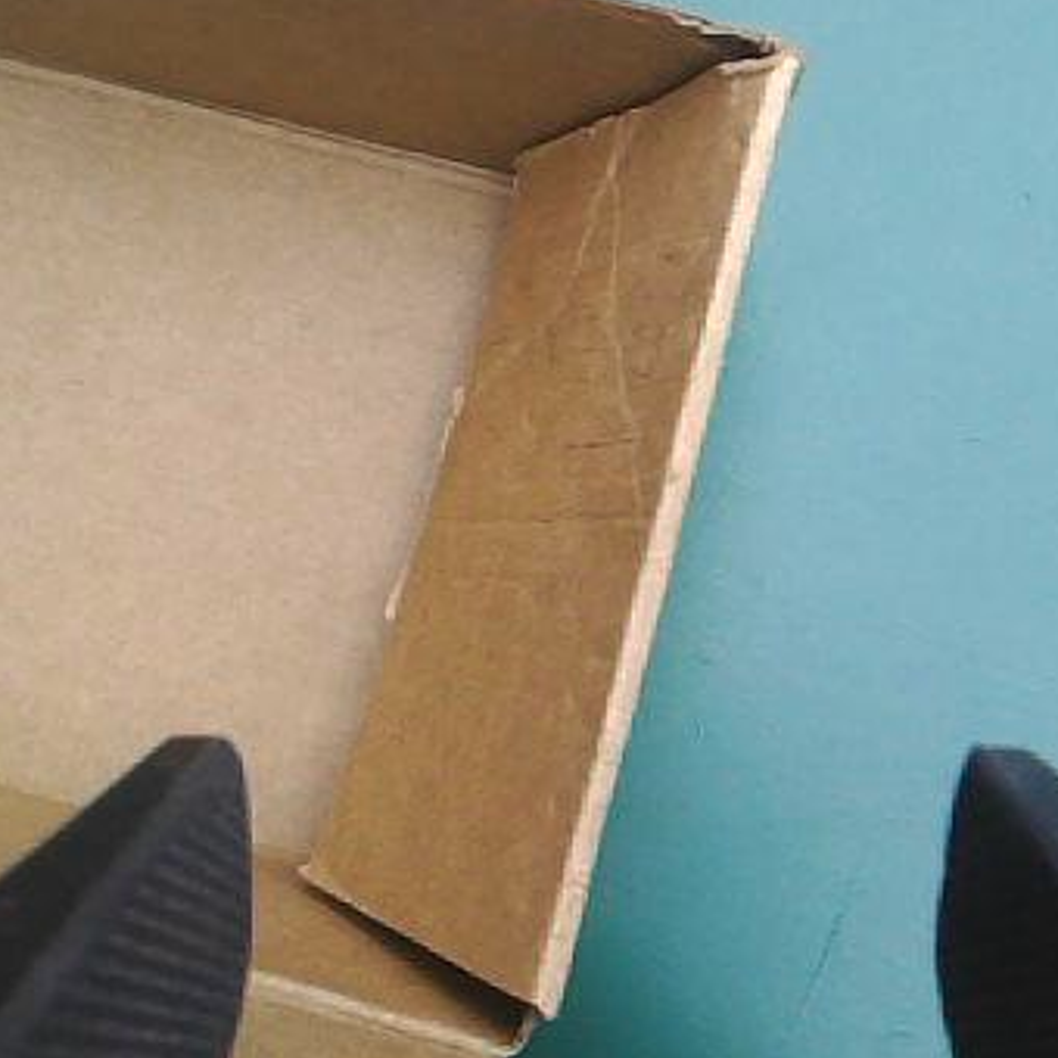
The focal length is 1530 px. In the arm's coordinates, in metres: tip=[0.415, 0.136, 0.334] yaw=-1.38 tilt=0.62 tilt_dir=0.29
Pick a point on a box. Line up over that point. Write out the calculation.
Box: pixel (150, 315)
Spot straight below the gripper: (652, 853)
Error right in the picture ≈ -0.124 m
Error up in the picture ≈ 0.127 m
Picture right, in the arm's axes = (cos(yaw), sin(yaw)) = (cos(-1.38), sin(-1.38)) = (0.190, -0.982)
Picture up, in the arm's axes = (-sin(yaw), cos(yaw)) = (0.982, 0.190)
Move = error right * picture right + error up * picture up = -0.124 * (0.190, -0.982) + 0.127 * (0.982, 0.190) = (0.101, 0.146) m
Goal = tip + move = (0.415, 0.136) + (0.101, 0.146) = (0.516, 0.282) m
Distance to move = sqrt(0.101^2 + 0.146^2) = 0.178 m
Lined up before the move (within 0.02 m)? 0.178 >= 0.02, so no
